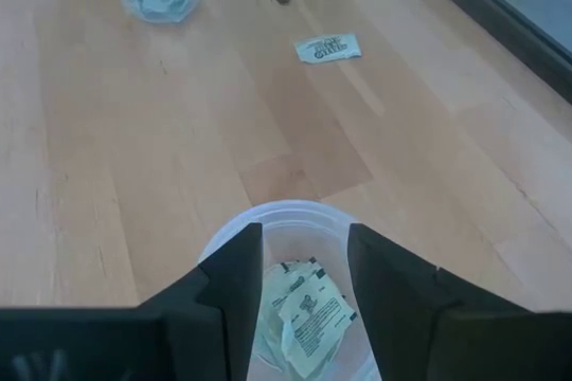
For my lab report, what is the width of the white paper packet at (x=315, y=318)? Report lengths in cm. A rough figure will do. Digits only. 5
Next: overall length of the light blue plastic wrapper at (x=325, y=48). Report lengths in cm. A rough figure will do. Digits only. 6
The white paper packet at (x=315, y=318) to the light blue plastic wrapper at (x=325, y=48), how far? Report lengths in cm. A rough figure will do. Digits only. 26
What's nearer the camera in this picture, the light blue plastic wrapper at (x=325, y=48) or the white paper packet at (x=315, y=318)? white paper packet
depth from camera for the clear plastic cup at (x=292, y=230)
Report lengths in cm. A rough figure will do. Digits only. 21
